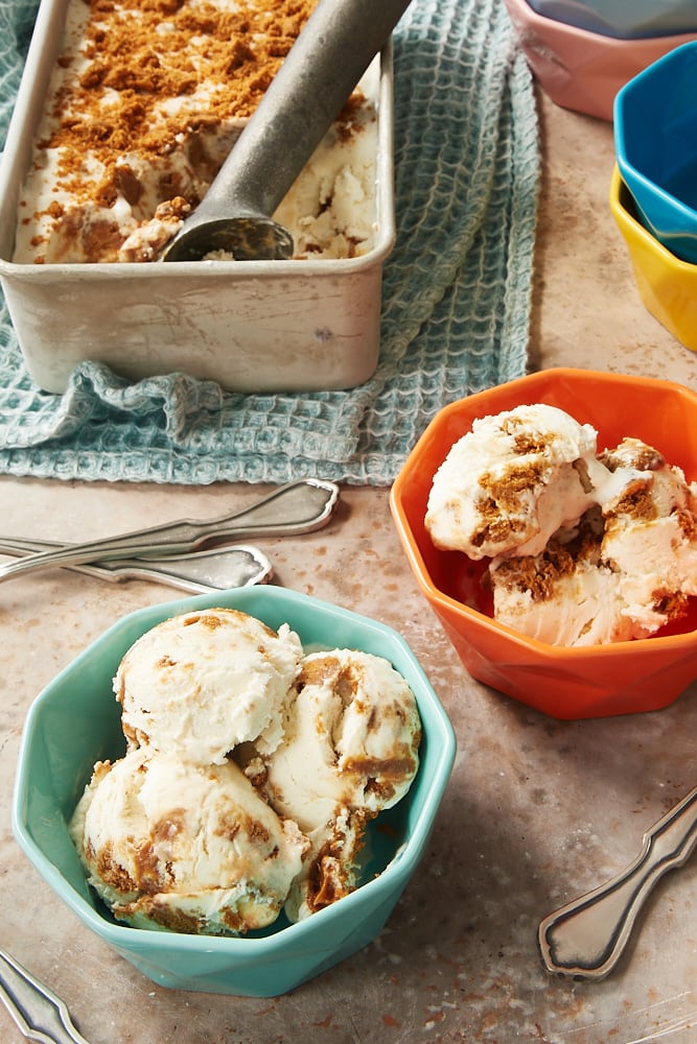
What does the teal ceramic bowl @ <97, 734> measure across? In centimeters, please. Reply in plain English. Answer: Width-wise, the teal ceramic bowl @ <97, 734> comes in at 11.2 centimeters.
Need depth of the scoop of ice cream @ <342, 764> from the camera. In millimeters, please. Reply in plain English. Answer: The distance from the camera to the scoop of ice cream @ <342, 764> is 426 millimeters.
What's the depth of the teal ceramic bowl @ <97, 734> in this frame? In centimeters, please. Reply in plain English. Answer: The z-distance from the camera to the teal ceramic bowl @ <97, 734> is 45.6 centimeters.
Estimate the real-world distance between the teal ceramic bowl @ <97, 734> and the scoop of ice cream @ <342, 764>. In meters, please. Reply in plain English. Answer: Measured point to point, the teal ceramic bowl @ <97, 734> and the scoop of ice cream @ <342, 764> are 0.077 meters apart.
